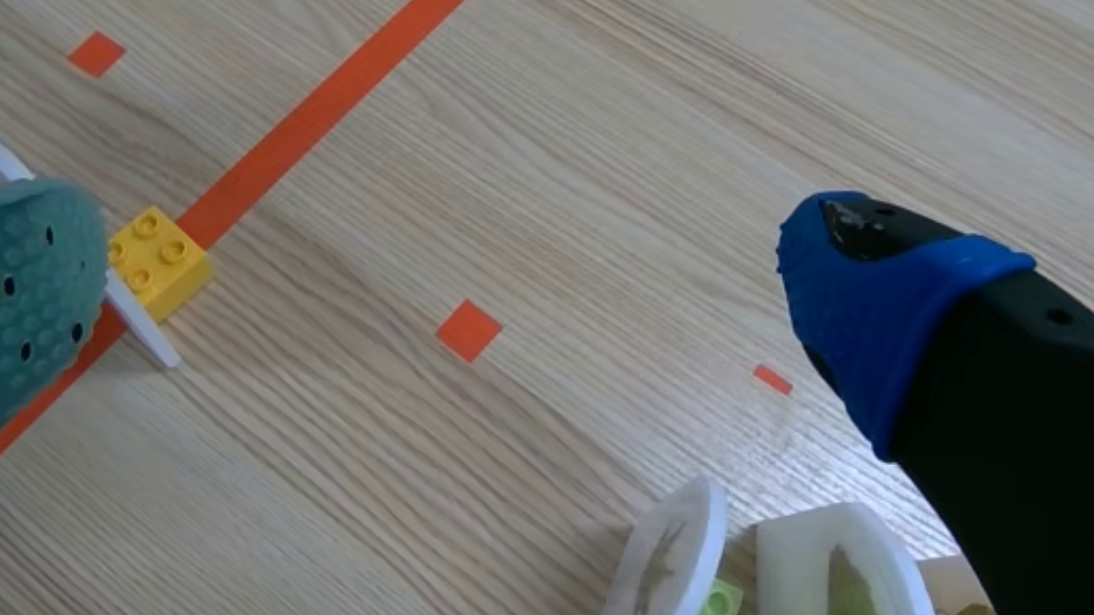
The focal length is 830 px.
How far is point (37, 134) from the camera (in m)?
0.359
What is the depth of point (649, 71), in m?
0.395
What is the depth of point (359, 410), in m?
0.313
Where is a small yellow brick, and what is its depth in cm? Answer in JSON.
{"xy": [162, 266], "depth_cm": 31.6}
